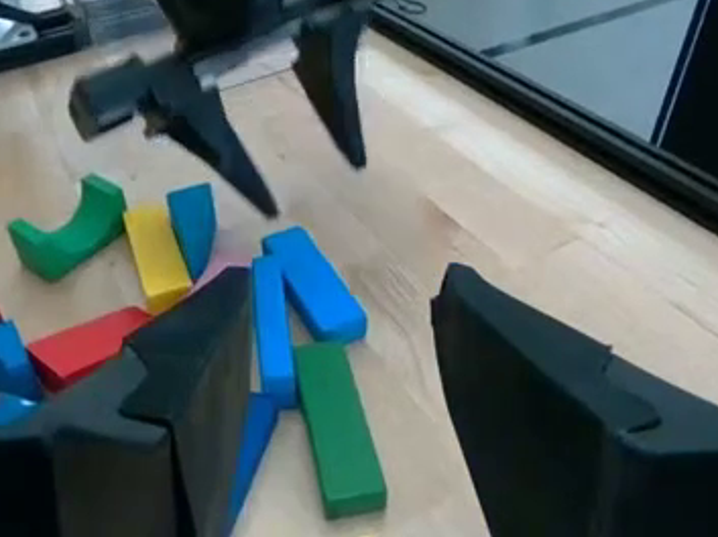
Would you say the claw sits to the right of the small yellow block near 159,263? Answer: Yes.
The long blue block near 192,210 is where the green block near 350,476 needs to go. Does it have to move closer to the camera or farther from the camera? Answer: Farther.
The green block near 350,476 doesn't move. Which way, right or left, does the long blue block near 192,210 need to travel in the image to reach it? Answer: Right.
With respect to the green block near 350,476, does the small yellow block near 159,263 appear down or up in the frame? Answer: Up.
